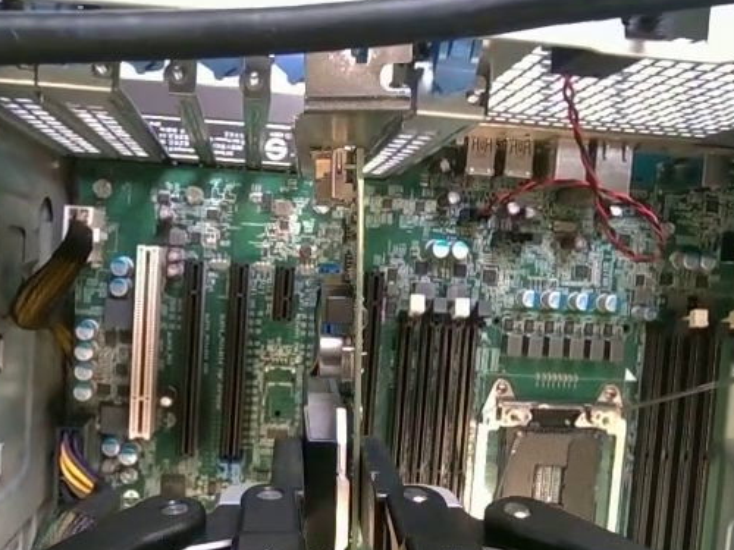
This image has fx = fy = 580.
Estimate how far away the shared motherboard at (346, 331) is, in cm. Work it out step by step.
True span ≈ 31.1 cm
Endpoints: (75, 312), (718, 359)
Apparent span = sqrt((718 - 75)^2 + (359 - 312)^2) = 645 px
Depth = focal length * true span / apparent span = 580 * 31.1 / 645 = 28.0 cm
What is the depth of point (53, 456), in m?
0.262
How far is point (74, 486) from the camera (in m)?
0.233
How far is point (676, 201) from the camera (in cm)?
28.0
